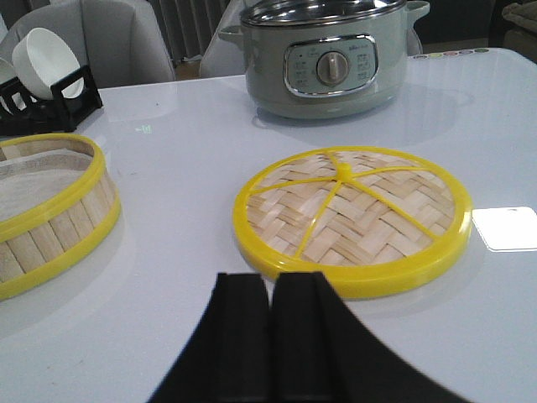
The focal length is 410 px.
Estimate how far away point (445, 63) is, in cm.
74.6
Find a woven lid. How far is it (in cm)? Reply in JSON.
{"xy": [352, 218], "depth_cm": 34.3}
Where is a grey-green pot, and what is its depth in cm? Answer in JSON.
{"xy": [323, 59], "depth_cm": 51.7}
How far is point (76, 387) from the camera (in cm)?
28.0
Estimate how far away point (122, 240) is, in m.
0.414
